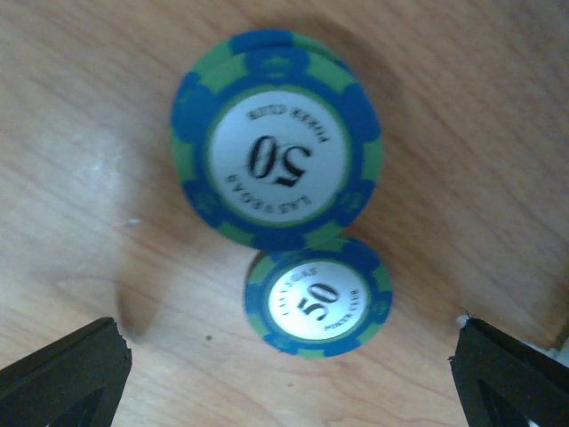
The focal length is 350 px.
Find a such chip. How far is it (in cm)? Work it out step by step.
Position in the image: (316, 302)
Opposite edges: (248, 319), (390, 282)
Size in the image = √((390 − 248)² + (319 − 282)²) = 147 px
Real size ≈ 3.9 cm
Depth = focal length × real size / size in the image = 350 × 3.9 / 147 = 9.3 cm
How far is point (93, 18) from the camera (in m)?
0.068
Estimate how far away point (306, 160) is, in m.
0.067
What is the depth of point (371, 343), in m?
0.102
